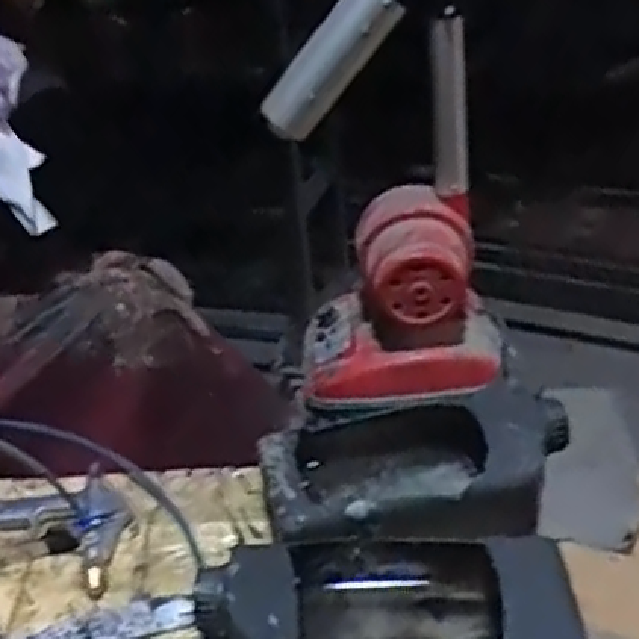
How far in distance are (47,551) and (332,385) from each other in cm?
42.6

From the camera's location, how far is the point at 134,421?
1091 millimetres

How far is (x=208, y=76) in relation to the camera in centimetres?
150.6

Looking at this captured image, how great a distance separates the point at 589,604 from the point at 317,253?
29.50 inches

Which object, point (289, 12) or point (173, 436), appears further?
point (289, 12)

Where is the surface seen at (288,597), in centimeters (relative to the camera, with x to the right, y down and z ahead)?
(-1.8, 16.5, 55.1)

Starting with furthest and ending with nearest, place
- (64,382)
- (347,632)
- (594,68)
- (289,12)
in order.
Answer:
(594,68) > (289,12) > (64,382) > (347,632)

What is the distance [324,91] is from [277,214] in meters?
0.641

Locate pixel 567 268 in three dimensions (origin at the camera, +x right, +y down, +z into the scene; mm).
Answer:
(438, -88, 1721)

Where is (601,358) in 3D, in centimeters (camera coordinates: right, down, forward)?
(49.8, 7.0, 171.0)

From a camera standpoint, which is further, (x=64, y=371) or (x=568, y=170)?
(x=568, y=170)

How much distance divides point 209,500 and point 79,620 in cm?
14.4

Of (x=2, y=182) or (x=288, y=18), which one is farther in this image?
(x=288, y=18)

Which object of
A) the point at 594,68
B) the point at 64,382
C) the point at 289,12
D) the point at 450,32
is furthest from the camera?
the point at 594,68

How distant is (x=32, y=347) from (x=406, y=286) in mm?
417

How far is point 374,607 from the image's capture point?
602mm

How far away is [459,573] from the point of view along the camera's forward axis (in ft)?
1.975

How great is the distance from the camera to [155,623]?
601 mm

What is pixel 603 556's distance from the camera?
127.2 cm

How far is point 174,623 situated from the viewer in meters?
0.603

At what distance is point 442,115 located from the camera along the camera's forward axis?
0.955 m

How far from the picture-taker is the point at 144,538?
67.4cm

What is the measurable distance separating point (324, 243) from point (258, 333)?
212 millimetres
